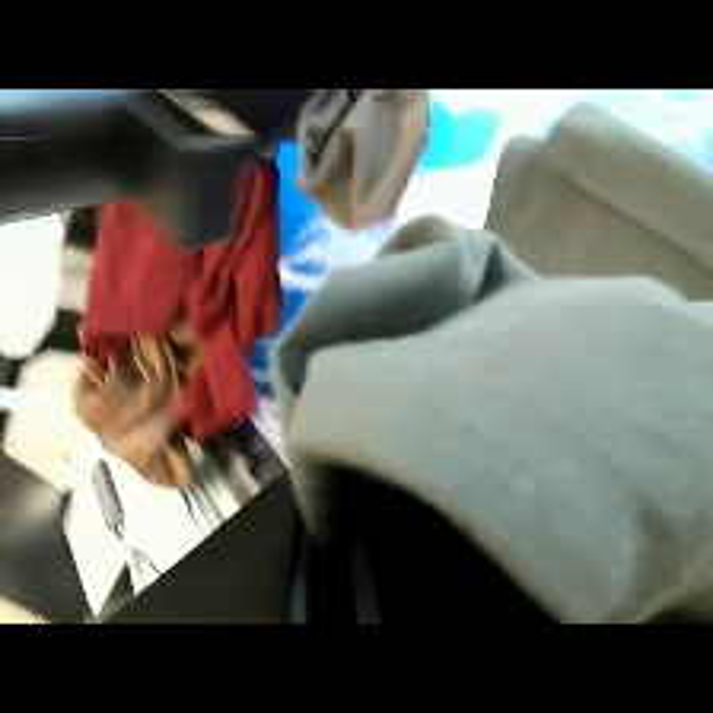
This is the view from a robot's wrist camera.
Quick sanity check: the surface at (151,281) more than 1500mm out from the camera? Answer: No
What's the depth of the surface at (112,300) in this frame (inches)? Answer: About 31.4in from the camera.
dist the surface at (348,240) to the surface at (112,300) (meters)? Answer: About 0.301m.
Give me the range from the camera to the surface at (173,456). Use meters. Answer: Looks like 0.801m.
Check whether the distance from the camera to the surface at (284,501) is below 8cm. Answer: No
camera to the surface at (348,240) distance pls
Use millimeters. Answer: Close to 632mm.
